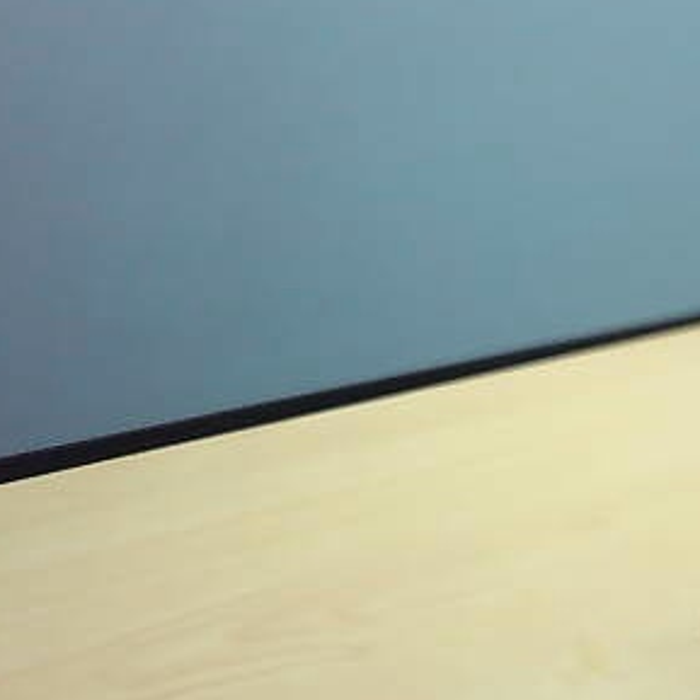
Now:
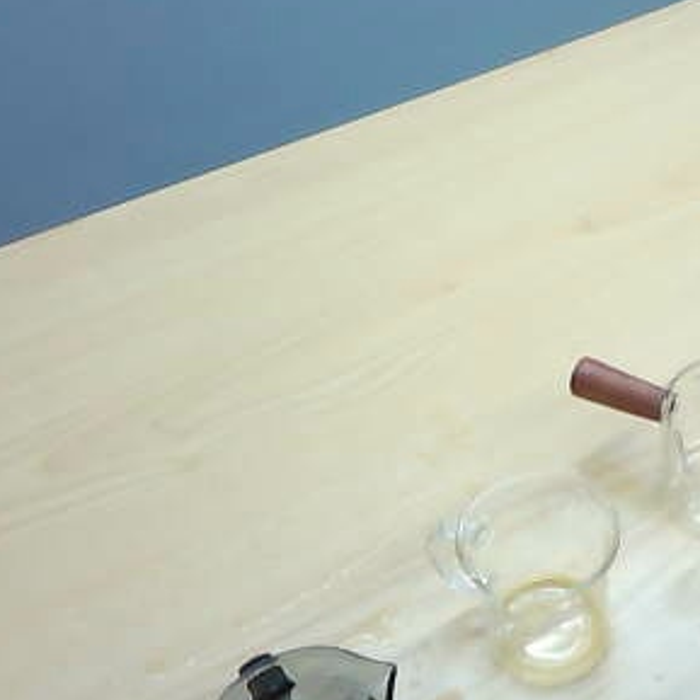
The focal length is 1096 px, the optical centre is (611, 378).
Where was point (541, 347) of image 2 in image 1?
[679, 592]
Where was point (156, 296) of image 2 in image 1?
[345, 497]
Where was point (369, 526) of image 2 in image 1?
out of view
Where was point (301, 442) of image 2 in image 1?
[458, 647]
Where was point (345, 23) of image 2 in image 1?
[496, 262]
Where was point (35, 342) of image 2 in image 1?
[239, 523]
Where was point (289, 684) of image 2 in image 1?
out of view
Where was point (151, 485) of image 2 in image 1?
[325, 666]
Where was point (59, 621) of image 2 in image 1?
out of view
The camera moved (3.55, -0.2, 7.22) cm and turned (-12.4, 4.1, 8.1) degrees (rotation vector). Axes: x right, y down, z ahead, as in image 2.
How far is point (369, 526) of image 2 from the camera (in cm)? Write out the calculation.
Match in image 1: out of view, so can't triangulate
Depth ≈ 48.5 cm
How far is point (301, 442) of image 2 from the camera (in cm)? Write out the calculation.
Match in image 1: (458, 647)
Lens distortion: small
With the camera's turn undone = (458, 647) rotated by (12.4, -4.1, -8.1) degrees = (405, 431)
Shift in x = 405 − 301 = 104 px
Pixels from centre = 405 − 611 = -206 px
Depth = (focal length × move right − pixels from centre × move ahead) ÷ shift = (1096 × 3.55 − (-206) × 7.22) ÷ 104 = (3890.8 − (-1487.32)) ÷ 104 = 5378.12 ÷ 104 = 51.7 cm
